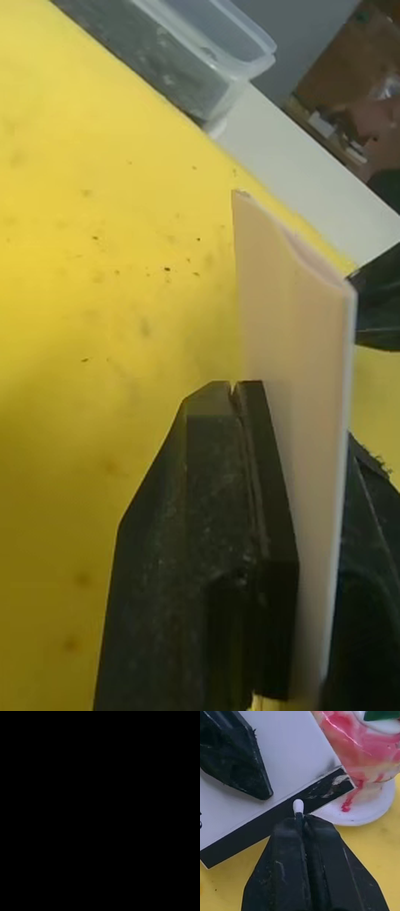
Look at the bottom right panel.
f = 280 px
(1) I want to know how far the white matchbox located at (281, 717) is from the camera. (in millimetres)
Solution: The depth is 114 mm.
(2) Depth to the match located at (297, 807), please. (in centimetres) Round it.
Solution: 11 cm, roughly.
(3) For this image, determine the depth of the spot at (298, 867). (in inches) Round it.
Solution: That's 3 in.
